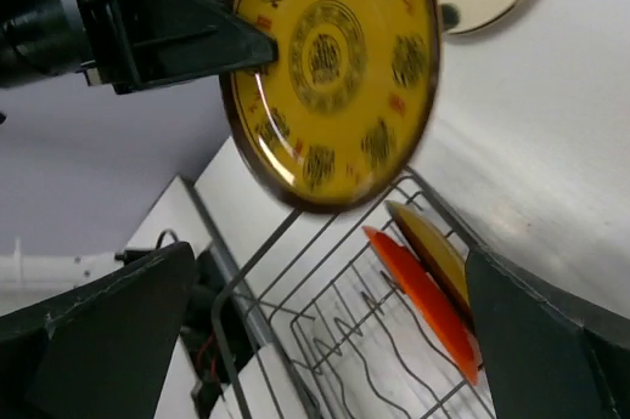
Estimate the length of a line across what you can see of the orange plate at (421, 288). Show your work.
Physical size ≈ 11.5 cm
Edges: (381, 232), (477, 367)
Apparent size = √((477 − 381)² + (367 − 232)²) = 166 px
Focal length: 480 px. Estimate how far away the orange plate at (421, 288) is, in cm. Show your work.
Distance = focal length × physical size / apparent size = 480 × 11.5 / 166 = 33.3 cm
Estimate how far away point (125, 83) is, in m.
0.262
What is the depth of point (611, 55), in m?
0.435
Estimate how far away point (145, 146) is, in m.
0.785
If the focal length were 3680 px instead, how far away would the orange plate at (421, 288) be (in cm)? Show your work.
Distance = focal length × physical size / apparent size = 3680 × 11.5 / 166 = 254.9 cm
